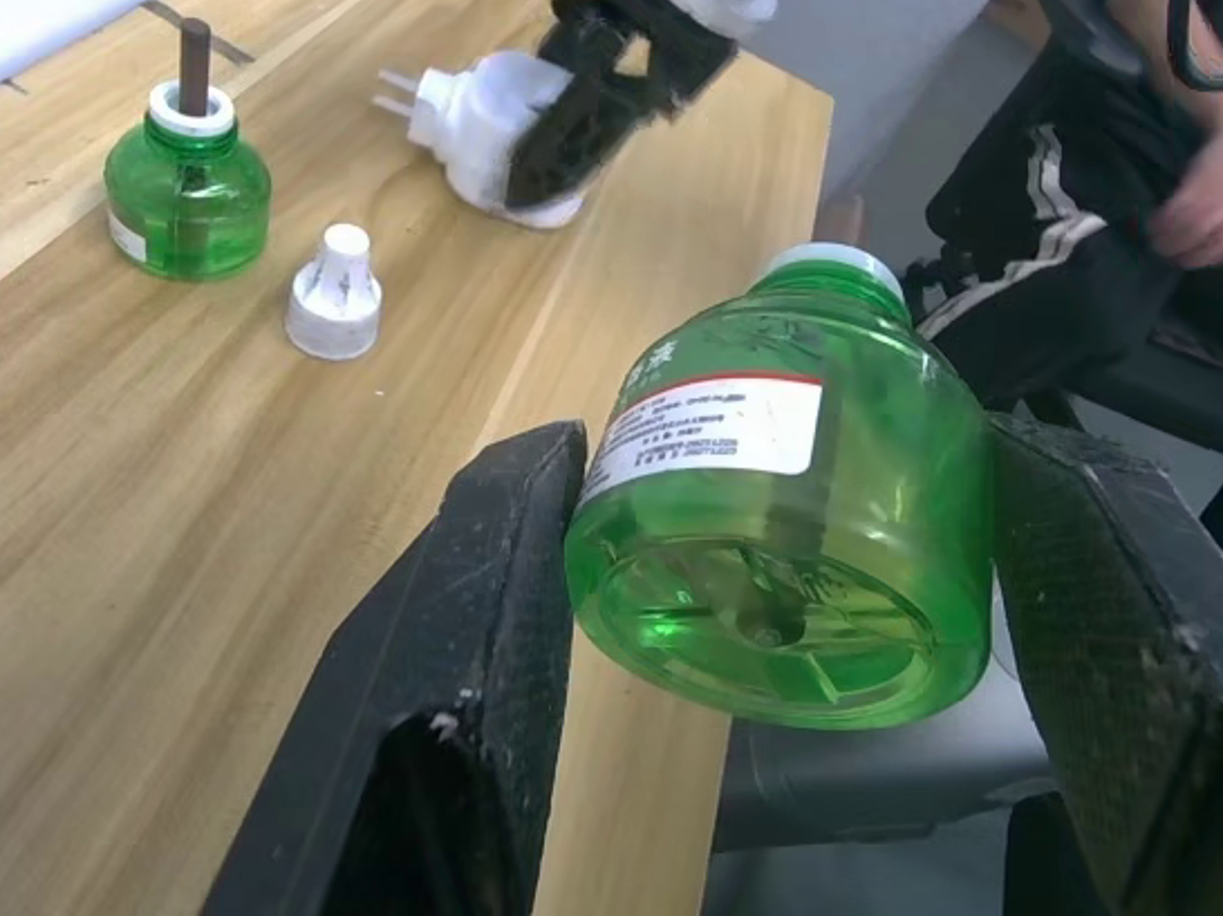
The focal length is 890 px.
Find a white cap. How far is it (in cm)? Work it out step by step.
Location: (332, 321)
Edges: (294, 284), (383, 299)
Size in pixels = sqrt((383 - 294)**2 + (299 - 284)**2) = 90 px
True size ~ 2.6 cm
Depth = focal length * true size / size in pixels = 890 * 2.6 / 90 = 25.7 cm
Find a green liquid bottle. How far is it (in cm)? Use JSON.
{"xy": [187, 187], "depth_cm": 25.4}
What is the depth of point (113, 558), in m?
0.224
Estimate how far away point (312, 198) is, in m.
0.317
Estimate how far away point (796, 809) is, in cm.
36.4
